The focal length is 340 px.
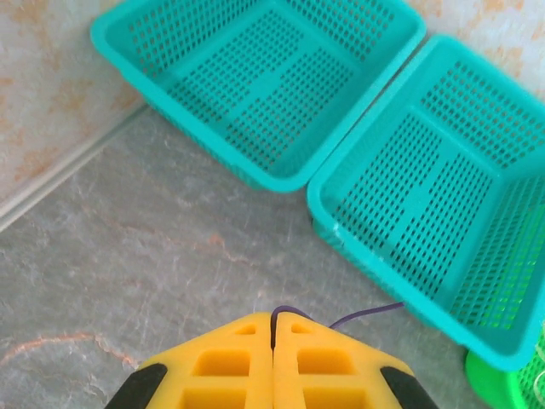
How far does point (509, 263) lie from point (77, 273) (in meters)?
0.483

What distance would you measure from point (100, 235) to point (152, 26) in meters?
0.238

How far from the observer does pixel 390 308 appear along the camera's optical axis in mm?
408

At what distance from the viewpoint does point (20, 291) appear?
0.325 meters

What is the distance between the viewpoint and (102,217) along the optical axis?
1.200 ft

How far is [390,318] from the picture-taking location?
1.330ft

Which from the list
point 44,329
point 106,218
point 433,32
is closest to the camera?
point 44,329

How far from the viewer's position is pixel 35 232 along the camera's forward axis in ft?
1.132

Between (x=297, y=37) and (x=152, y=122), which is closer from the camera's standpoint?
(x=152, y=122)

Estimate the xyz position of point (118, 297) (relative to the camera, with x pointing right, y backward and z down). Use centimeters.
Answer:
(-15.4, -34.3, 9.5)

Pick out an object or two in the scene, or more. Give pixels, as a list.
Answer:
- thin purple cable (368, 311)

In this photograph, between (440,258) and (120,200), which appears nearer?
(120,200)

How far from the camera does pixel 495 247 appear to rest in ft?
1.414

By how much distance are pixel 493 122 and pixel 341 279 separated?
1.070 ft

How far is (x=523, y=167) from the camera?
0.487m

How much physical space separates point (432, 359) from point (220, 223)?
0.302 metres

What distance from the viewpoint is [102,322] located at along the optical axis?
332 mm

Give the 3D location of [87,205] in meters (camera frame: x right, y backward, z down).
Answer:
(-0.199, -0.366, 0.001)
